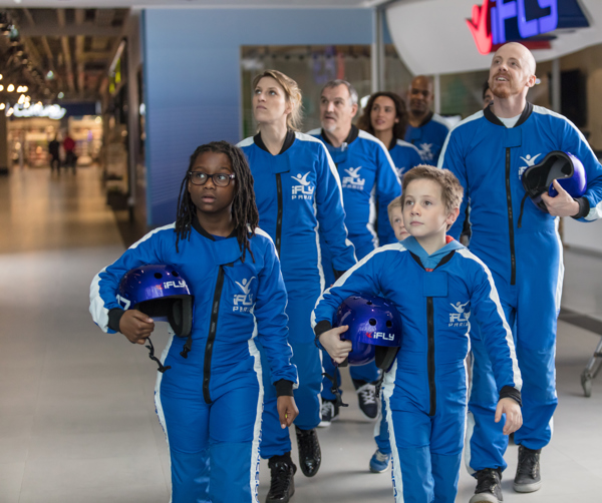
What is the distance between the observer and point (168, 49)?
24.4 metres

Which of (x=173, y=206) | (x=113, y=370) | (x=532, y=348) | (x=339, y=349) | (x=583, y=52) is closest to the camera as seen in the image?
(x=339, y=349)

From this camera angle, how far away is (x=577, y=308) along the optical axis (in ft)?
47.1

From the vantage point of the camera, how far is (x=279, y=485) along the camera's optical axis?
6.54 m

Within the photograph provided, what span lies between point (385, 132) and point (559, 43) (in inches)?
328

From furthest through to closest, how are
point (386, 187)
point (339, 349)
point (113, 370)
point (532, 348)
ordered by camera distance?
point (113, 370) → point (386, 187) → point (532, 348) → point (339, 349)

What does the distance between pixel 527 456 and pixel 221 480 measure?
7.27ft

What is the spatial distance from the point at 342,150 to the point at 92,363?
3.32 metres

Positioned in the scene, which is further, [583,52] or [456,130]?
[583,52]

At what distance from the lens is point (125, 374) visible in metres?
10.5

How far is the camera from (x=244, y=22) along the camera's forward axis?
24.8 meters

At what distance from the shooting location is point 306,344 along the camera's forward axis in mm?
7062

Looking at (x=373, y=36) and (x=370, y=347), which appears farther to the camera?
(x=373, y=36)

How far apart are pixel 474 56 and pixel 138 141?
10184mm

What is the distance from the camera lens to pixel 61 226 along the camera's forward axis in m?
27.8

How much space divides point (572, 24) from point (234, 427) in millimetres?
12458

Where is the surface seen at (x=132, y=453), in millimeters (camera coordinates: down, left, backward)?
(999, 830, -7715)

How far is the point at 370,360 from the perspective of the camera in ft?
16.9

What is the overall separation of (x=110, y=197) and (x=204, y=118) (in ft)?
33.2

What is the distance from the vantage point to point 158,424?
854cm

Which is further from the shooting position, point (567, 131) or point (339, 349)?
point (567, 131)

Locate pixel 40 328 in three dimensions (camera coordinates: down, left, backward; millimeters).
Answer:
(653, 2214, -13281)

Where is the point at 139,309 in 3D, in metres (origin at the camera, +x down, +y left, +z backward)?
(0.19, 0.54, -5.25)
